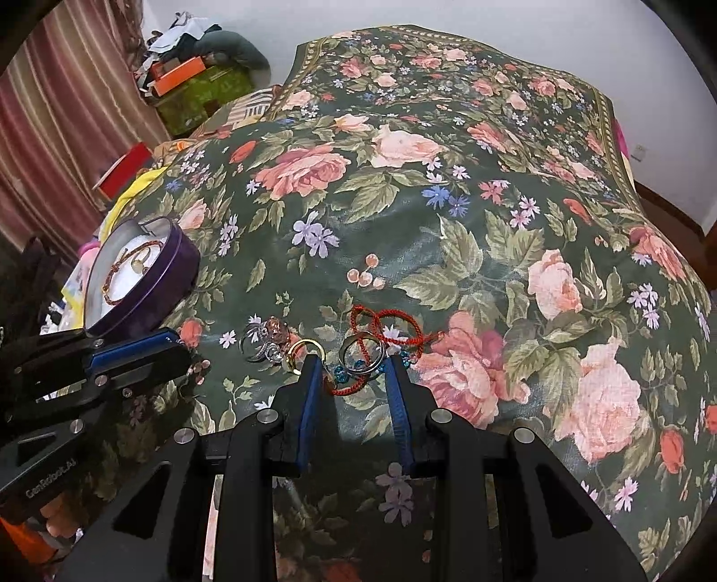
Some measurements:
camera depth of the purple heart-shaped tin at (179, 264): 15.3 centimetres
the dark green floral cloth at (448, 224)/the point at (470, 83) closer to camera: The dark green floral cloth at (448, 224)
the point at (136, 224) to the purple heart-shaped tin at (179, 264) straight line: 7.9 centimetres
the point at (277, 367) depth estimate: 13.5 centimetres
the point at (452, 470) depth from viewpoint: 5.5 centimetres
